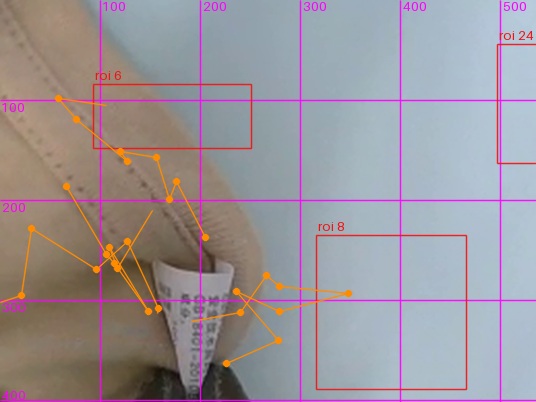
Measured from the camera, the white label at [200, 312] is 0.139 m away.
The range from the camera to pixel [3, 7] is 0.146 m.
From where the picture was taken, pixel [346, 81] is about 0.158 m away.
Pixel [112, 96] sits 0.147 m from the camera.
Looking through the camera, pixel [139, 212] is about 0.145 m away.
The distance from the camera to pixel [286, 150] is 0.155 m.
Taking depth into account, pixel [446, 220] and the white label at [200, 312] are 0.055 m apart.
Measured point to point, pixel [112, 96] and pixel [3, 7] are 0.025 m apart.
